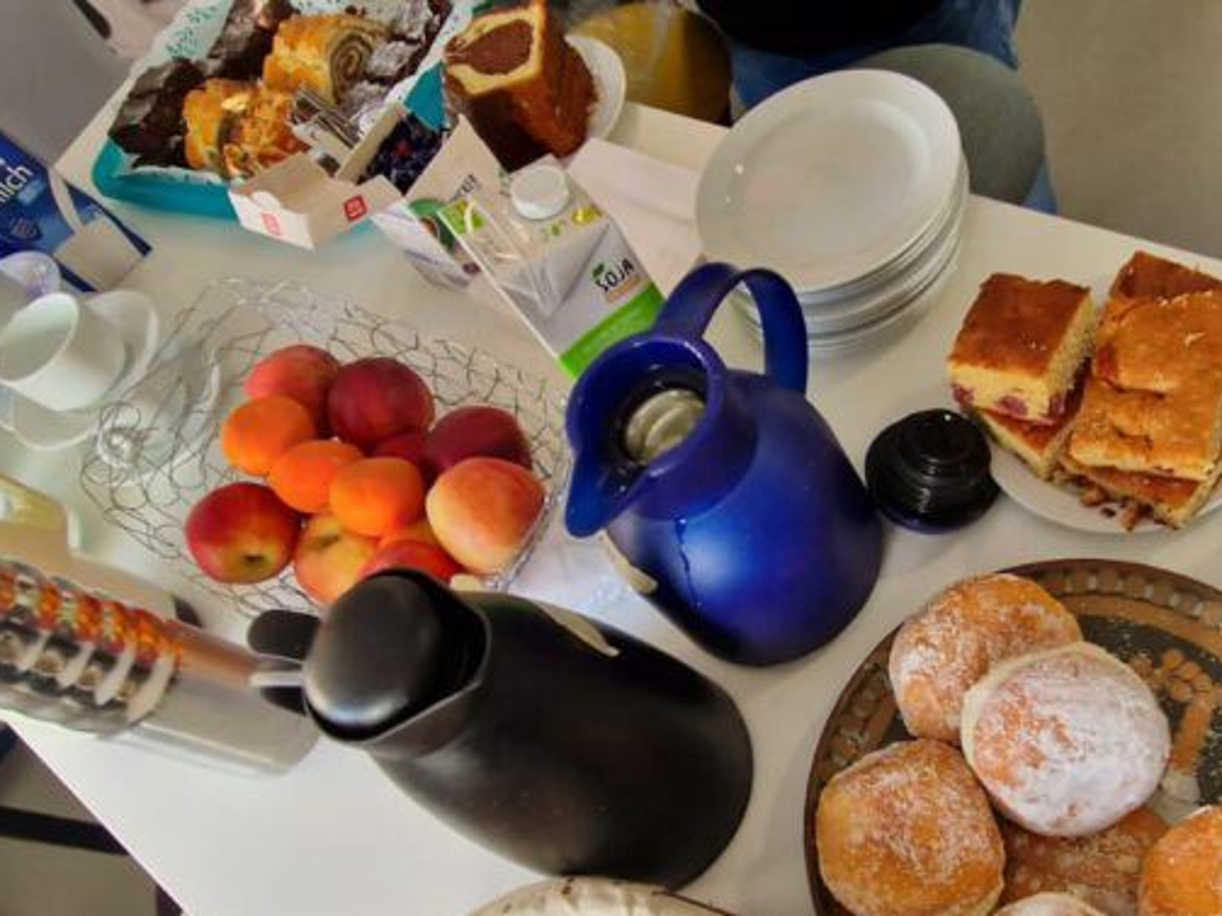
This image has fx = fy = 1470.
Q1. i need the depth for the black thermos jug seen at [525, 725]
[m] Reply in plain English.
A1. Around 0.62 meters.

Q2. i need the depth for the spot at pixel [229, 875]
[m] Reply in plain English.
A2. Around 0.86 meters.

Q3. i need the depth for the wire fruit basket seen at [246, 334]
[m] Reply in plain English.
A3. Around 1.03 meters.

Q4. i need the depth for the blue thermos jug seen at [722, 479]
[m] Reply in plain English.
A4. Around 0.66 meters.

